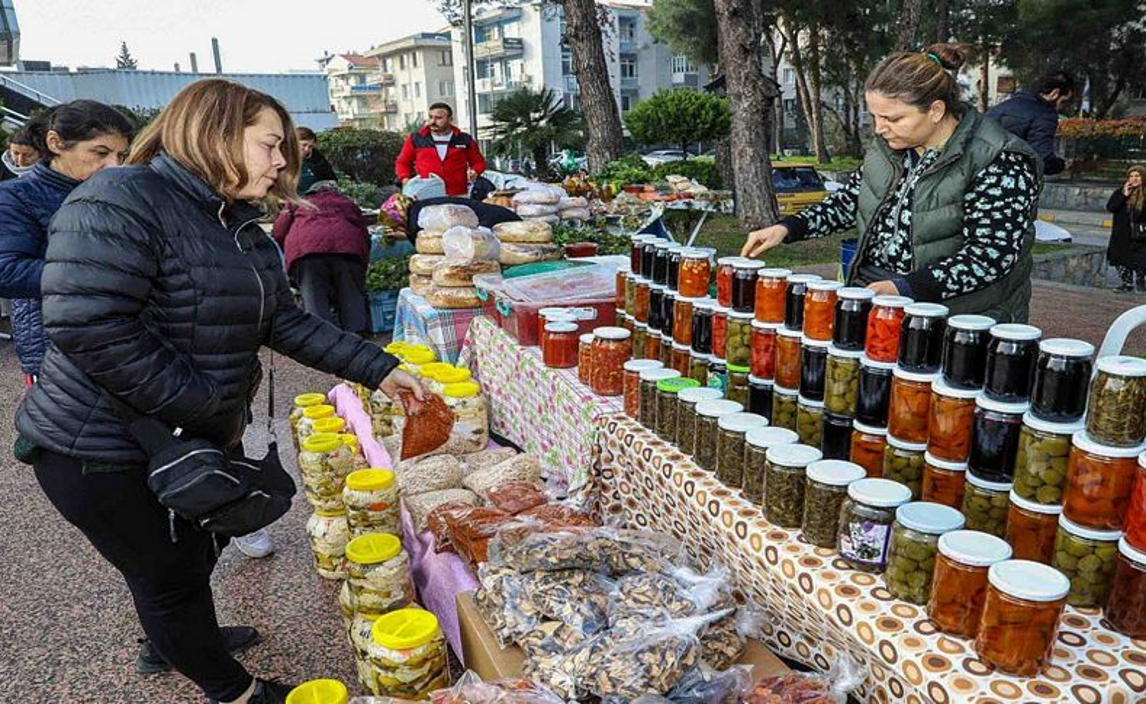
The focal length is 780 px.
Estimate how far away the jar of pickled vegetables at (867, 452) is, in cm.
161.8
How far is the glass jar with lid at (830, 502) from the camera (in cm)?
148.7
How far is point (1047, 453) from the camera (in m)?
1.288
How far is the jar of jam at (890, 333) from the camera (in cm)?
156.8
